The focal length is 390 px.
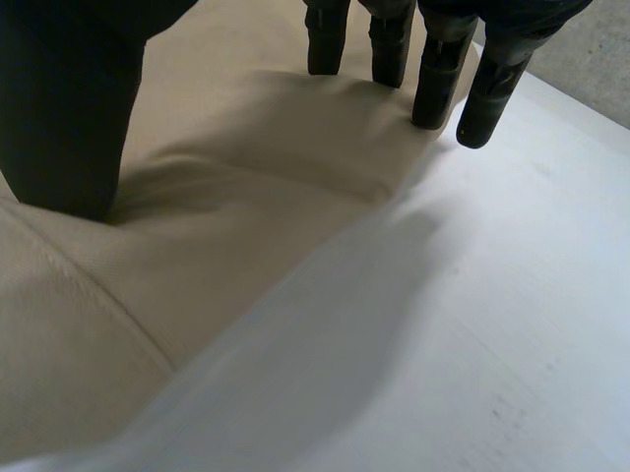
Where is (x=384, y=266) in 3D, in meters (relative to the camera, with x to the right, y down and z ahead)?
(0.055, 0.026, 0.292)

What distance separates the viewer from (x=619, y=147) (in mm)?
470

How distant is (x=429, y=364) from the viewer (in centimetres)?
25.3

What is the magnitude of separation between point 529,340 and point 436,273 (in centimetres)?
8.0

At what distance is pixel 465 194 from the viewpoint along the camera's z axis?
1.171ft

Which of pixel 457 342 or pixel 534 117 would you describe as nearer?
pixel 457 342

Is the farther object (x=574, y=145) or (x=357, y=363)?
(x=574, y=145)

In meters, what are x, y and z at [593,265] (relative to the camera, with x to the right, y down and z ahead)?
(0.244, 0.029, 0.333)

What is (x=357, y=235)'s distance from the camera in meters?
0.304

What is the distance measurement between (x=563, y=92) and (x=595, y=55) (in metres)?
0.054

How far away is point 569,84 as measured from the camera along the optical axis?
21.47 inches

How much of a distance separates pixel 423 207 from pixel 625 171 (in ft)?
0.914

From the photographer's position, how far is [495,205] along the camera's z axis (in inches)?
14.02

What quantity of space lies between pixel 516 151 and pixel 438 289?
0.714ft

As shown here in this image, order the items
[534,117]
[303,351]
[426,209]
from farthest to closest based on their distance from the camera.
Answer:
[534,117]
[426,209]
[303,351]

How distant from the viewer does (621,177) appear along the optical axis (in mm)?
422

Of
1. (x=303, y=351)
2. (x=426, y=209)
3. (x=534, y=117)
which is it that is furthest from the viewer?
(x=534, y=117)

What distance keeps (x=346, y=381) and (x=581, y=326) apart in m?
0.195

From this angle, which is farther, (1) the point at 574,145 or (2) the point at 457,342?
(1) the point at 574,145

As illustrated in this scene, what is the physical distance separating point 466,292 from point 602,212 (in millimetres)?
199

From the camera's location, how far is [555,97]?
52.7 centimetres

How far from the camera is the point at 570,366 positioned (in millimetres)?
272

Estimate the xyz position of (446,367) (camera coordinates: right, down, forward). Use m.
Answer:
(0.089, 0.089, 0.255)
